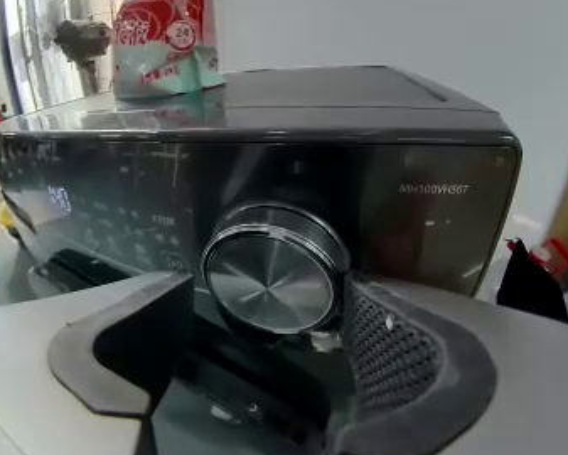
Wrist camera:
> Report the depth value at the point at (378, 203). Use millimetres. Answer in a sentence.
The camera sees the point at (378, 203) at a depth of 101 millimetres.
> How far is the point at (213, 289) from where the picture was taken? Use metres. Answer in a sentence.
The point at (213, 289) has a depth from the camera of 0.134 metres.
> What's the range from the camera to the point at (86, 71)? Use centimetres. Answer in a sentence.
Seen from the camera, the point at (86, 71) lies at a depth of 70.5 centimetres.
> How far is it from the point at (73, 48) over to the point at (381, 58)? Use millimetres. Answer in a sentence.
Measured in 3D, the distance from the point at (73, 48) to the point at (381, 58) is 1128 millimetres.
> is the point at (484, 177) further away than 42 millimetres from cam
yes
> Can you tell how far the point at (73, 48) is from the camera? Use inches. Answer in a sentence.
The camera sees the point at (73, 48) at a depth of 23.8 inches.
